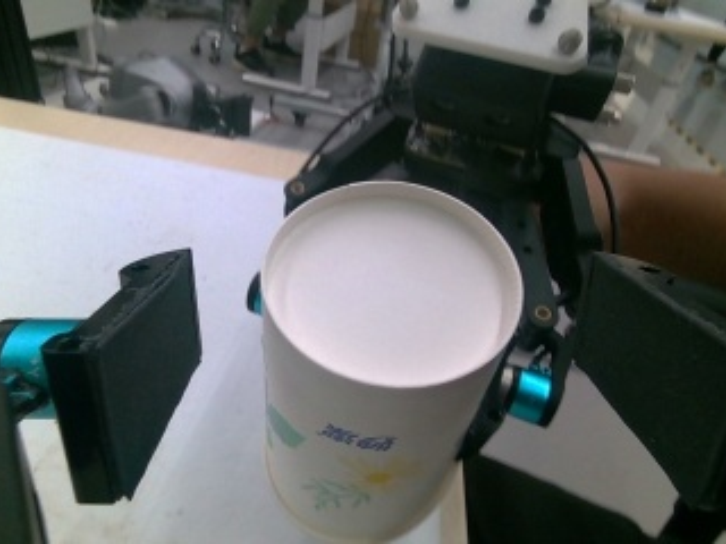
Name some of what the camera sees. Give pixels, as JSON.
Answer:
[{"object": "cup wall", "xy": [373, 452]}]

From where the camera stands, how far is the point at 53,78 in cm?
214.9

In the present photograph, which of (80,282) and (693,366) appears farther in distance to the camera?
(80,282)

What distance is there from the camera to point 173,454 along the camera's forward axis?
0.242 meters

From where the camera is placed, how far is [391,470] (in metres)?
0.119

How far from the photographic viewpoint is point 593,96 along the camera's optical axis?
0.494 feet

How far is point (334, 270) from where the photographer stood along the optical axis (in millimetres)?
95

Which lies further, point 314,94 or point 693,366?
point 314,94

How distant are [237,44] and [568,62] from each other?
3.180 meters

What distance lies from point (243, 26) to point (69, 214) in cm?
303.7

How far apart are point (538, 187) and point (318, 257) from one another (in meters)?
0.112

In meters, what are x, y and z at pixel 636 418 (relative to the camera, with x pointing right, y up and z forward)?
(0.047, -0.025, 0.086)

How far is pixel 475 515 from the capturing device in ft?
1.137

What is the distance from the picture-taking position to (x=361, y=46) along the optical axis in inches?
125.30

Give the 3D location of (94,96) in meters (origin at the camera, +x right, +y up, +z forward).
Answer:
(-1.100, 0.720, 1.960)

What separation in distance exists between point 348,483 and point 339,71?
319.4 centimetres

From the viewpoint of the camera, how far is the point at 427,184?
0.607 feet

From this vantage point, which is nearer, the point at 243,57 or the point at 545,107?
the point at 545,107
